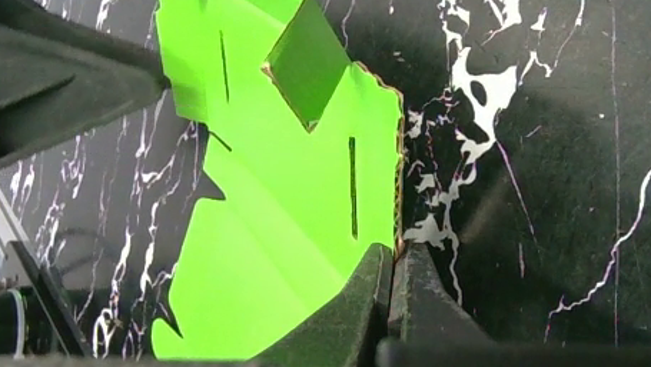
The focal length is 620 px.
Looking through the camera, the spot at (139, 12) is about 16.4 inches away.
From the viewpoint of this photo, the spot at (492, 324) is 7.1 inches away.
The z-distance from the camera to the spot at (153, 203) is 14.8 inches.
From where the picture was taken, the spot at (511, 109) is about 7.2 inches away.
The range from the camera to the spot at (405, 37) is 8.7 inches.
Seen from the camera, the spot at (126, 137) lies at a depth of 16.4 inches.
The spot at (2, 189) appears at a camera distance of 25.5 inches.
